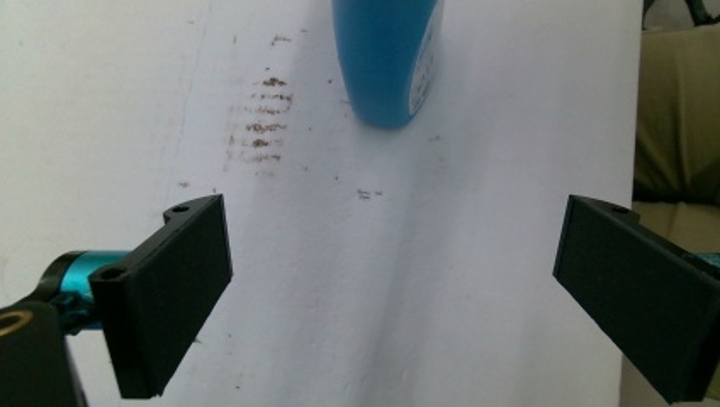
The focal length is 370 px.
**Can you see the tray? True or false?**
False

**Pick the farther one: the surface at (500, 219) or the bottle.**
Seen from the camera, of the surface at (500, 219) and the bottle the further one is the surface at (500, 219).

